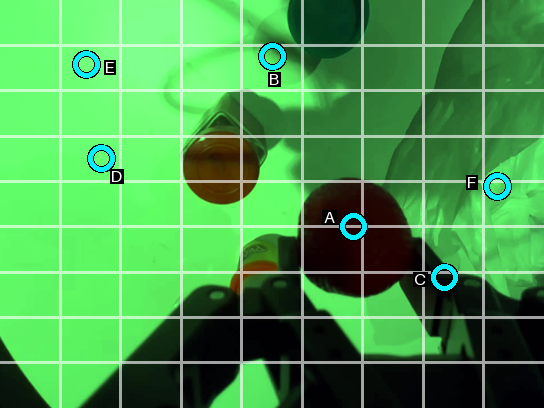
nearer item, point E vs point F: point E
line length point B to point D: 15.8 centimeters
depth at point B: 31.3 centimeters
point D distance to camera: 33.6 centimeters
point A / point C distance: 3.5 centimeters
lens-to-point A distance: 15.2 centimeters
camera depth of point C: 13.1 centimeters
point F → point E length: 34.9 centimeters
